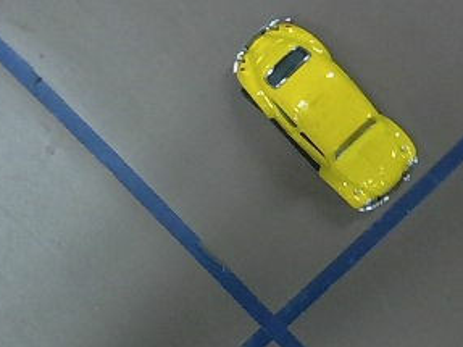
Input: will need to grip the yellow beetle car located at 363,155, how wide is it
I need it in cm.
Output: 4.2 centimeters
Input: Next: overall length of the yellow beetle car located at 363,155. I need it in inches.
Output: 4.3 inches
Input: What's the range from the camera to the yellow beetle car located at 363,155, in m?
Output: 0.386 meters
